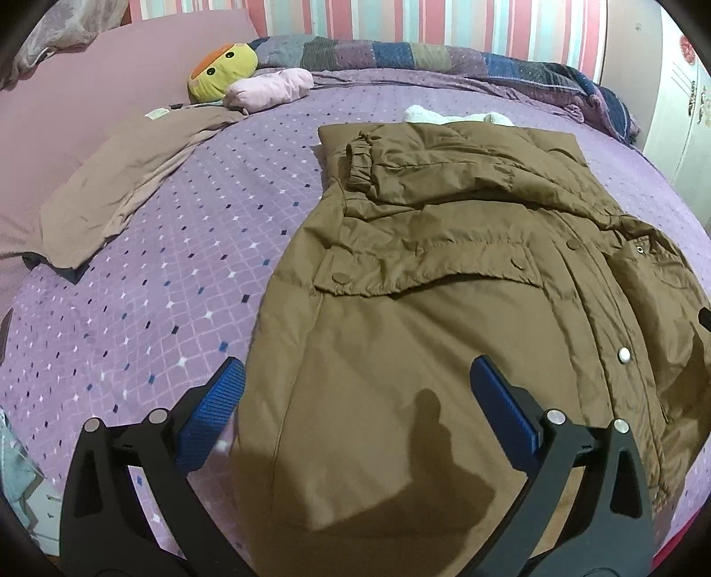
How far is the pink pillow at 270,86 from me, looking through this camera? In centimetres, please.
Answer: ~69.4 centimetres
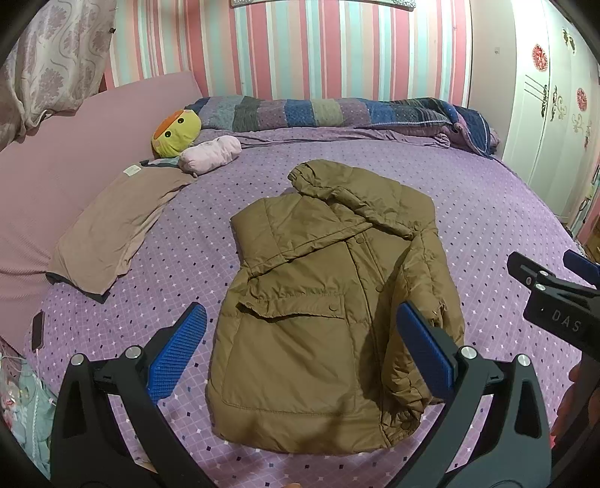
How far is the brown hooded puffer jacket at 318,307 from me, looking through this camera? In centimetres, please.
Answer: ~40.7 centimetres
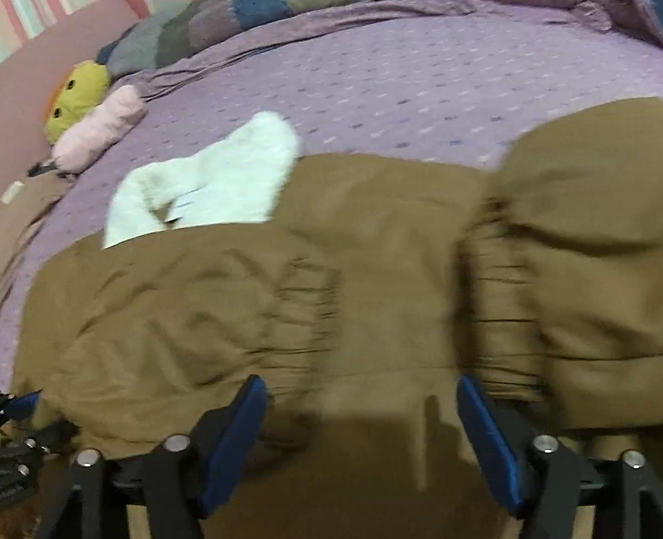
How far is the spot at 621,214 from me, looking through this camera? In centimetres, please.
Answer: ~9.5 centimetres
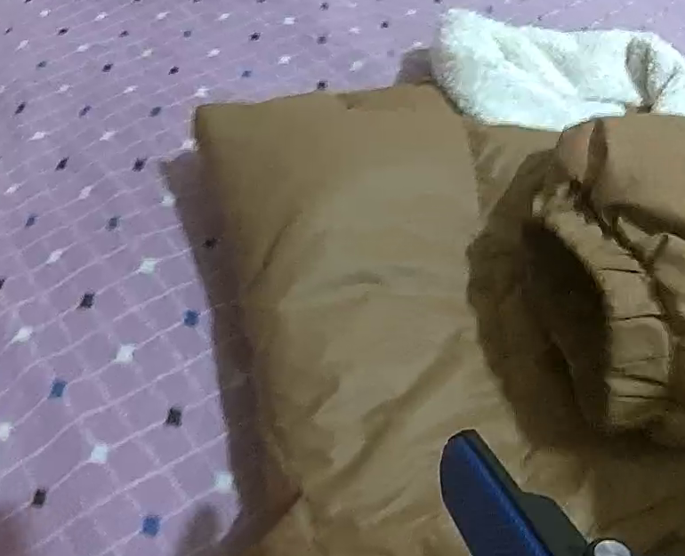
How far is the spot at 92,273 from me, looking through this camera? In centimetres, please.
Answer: ~26.9 centimetres
